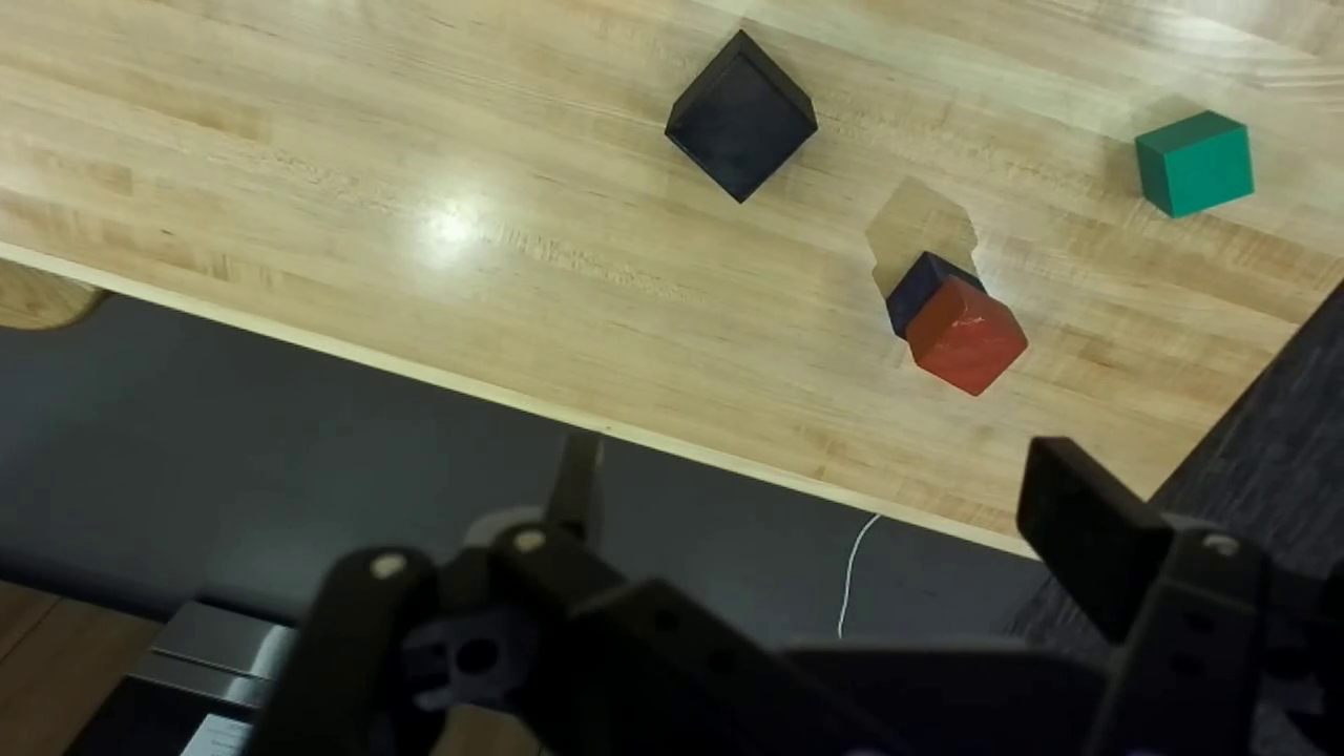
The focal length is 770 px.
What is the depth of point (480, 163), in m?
0.562
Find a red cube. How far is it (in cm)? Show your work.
Position in the image: (968, 339)
Opposite edges: (926, 305), (1003, 370)
Apparent size = √((1003 − 926)² + (370 − 305)²) = 101 px
Real size ≈ 6.4 cm
Distance from the camera = focal length × real size ÷ apparent size = 770 × 6.4 ÷ 101 = 48.8 cm
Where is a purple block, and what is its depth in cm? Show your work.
Position in the image: (930, 269)
Opposite edges: (889, 310), (959, 268)
Apparent size = √((959 − 889)² + (310 − 268)²) = 82 px
Real size ≈ 5.6 cm
Distance from the camera = focal length × real size ÷ apparent size = 770 × 5.6 ÷ 82 = 52.6 cm
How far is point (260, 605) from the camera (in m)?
2.363
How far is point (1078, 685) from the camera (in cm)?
8.9
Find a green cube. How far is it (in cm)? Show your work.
Position in the image: (1197, 150)
Opposite edges: (1181, 121), (1211, 207)
Apparent size = √((1211 − 1181)² + (207 − 121)²) = 91 px
Real size ≈ 5.9 cm
Distance from the camera = focal length × real size ÷ apparent size = 770 × 5.9 ÷ 91 = 49.9 cm
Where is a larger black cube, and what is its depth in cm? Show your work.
Position in the image: (743, 119)
Opposite edges: (696, 162), (784, 73)
Apparent size = √((784 − 696)² + (162 − 73)²) = 125 px
Real size ≈ 7.3 cm
Distance from the camera = focal length × real size ÷ apparent size = 770 × 7.3 ÷ 125 = 45.0 cm
